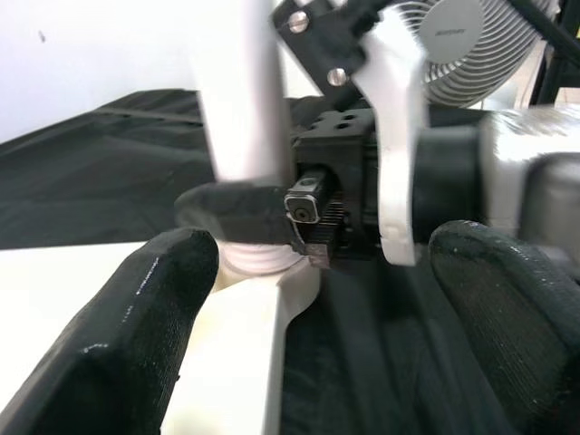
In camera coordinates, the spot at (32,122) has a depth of 47.2 cm.
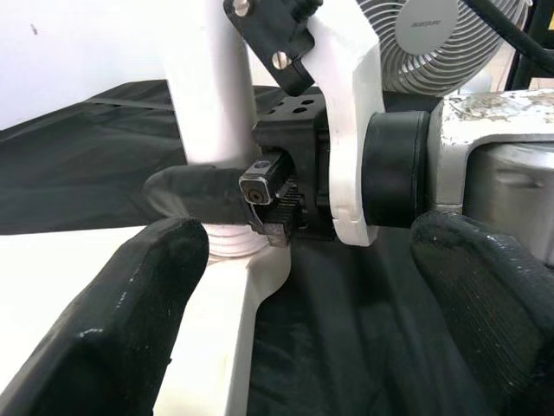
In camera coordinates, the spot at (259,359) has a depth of 16.8 cm.
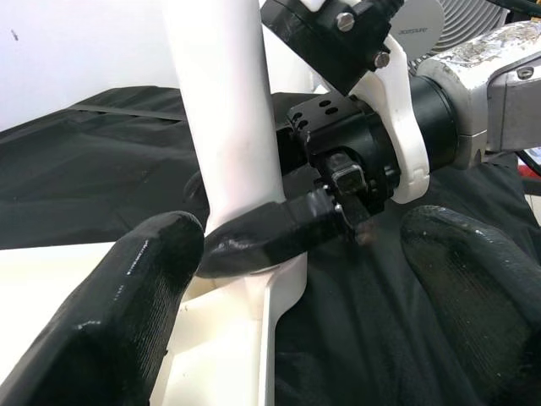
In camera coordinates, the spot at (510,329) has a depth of 6.2 cm.
